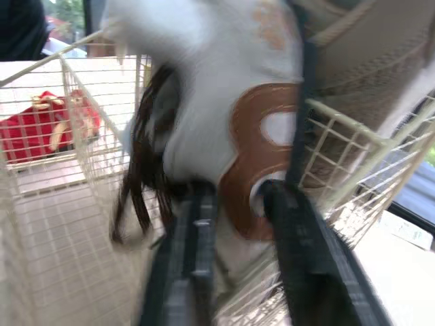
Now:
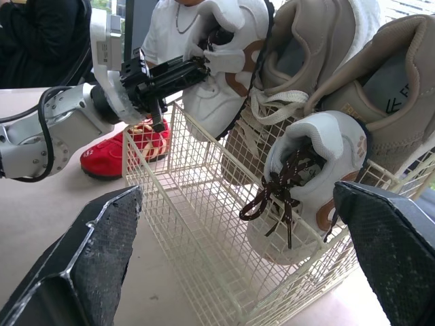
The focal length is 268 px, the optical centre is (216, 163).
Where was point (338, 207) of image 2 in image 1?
on the gripper
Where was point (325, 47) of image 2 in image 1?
out of view
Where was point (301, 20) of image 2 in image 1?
out of view
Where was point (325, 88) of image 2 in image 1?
out of view
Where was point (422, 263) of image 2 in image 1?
on the gripper
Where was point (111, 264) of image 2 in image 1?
on the gripper
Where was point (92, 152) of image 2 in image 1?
out of view
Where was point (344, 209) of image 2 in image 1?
on the gripper
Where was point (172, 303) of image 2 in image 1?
out of view
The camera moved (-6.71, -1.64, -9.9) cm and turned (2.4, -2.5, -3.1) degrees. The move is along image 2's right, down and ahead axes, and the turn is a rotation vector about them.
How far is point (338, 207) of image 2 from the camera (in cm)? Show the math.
In image 1: it moves with the camera, so can't triangulate
Estimated depth ≈ 10.1 cm
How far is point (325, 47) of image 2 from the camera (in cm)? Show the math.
In image 1: out of view, so can't triangulate
Estimated depth ≈ 24.1 cm
